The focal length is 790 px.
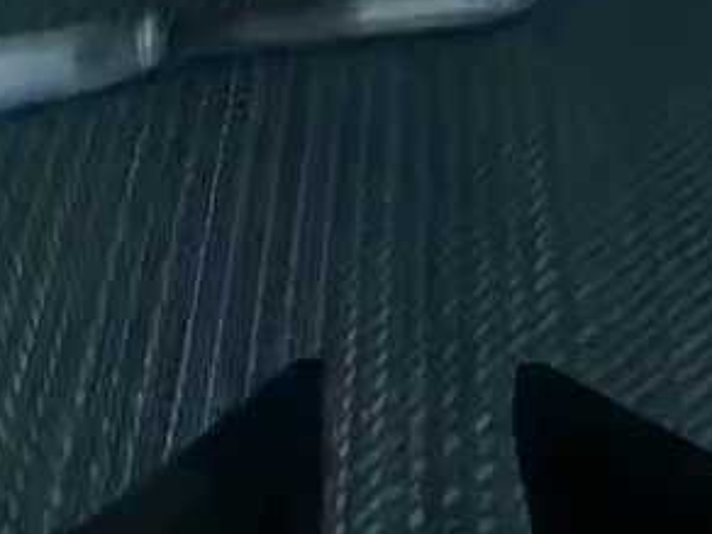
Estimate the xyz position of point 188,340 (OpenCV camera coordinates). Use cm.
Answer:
(-3.7, 1.6, 17.6)

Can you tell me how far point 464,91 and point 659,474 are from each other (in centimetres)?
15.5

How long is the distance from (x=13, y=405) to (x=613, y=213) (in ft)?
0.474

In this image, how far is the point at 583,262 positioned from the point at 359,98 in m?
0.073

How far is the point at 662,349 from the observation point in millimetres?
173

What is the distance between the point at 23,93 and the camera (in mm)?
212

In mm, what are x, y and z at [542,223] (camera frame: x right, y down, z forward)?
(45, -11, 190)

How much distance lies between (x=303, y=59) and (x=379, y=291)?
0.076m

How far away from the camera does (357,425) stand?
165 millimetres

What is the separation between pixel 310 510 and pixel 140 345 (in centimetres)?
9.5

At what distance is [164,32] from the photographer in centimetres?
22.4

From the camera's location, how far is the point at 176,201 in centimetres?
19.5

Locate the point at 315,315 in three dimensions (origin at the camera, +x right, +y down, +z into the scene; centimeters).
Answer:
(-0.9, 1.1, 17.8)

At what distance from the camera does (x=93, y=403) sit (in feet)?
0.552

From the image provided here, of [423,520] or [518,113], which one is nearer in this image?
[423,520]

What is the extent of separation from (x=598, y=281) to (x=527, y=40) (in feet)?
0.257

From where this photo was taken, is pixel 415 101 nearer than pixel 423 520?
No

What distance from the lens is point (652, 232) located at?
18.9 centimetres

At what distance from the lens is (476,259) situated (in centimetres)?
18.5

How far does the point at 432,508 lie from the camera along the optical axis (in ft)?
0.512
